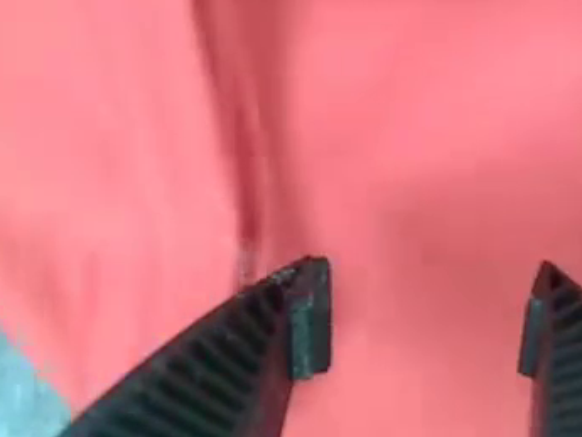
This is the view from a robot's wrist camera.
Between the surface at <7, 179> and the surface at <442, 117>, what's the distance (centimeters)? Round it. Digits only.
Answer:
9
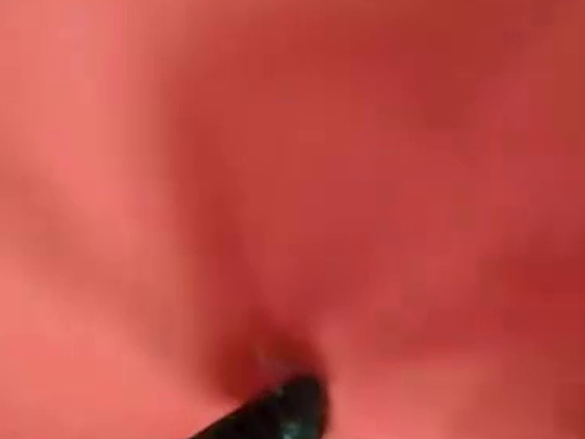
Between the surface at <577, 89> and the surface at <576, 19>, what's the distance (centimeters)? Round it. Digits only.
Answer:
1
